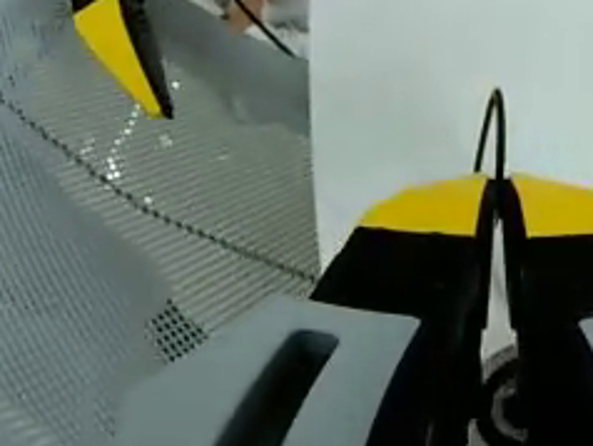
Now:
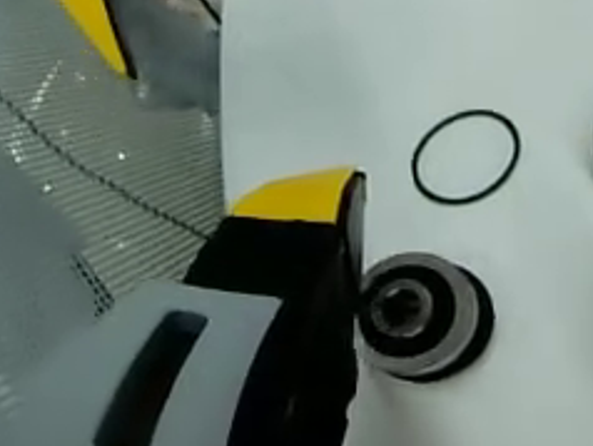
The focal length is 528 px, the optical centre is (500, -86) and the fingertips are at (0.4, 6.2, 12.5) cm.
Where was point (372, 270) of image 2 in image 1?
[492, 359]
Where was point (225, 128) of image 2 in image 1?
[314, 166]
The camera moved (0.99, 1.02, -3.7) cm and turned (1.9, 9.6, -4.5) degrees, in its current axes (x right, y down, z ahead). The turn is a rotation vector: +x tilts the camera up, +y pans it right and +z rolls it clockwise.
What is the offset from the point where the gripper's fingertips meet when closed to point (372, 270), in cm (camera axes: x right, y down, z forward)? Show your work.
In image 1: (492, 359)
Lens distortion: too large to triangulate
Depth by eye ≈ 13.3 cm
Right of the camera ≈ -3.9 cm
Down from the camera ≈ 11.0 cm
From the fingertips = (right, down, depth) - fingertips = (-3.9, 11.0, 13.3) - (0.4, 6.2, 12.5) = (-4.3, 4.8, 0.8) cm
Between the fingers? no
